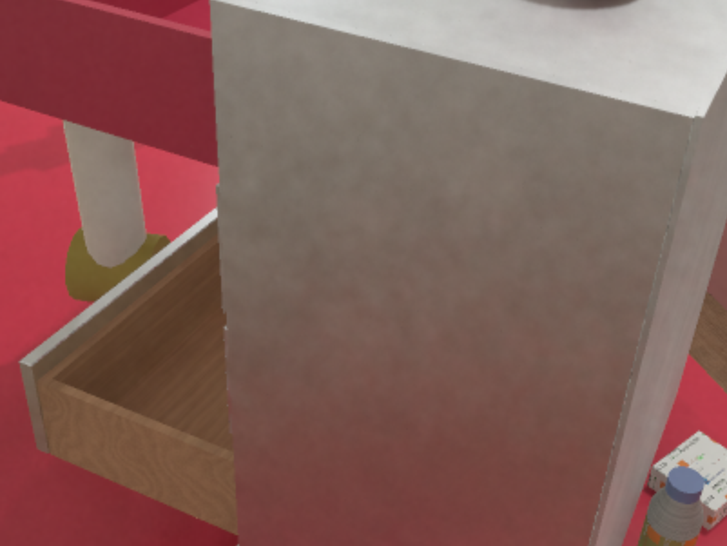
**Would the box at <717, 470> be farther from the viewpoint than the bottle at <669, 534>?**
Yep

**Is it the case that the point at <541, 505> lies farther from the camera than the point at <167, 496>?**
Nope

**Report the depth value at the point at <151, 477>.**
Approx. 77.8 centimetres

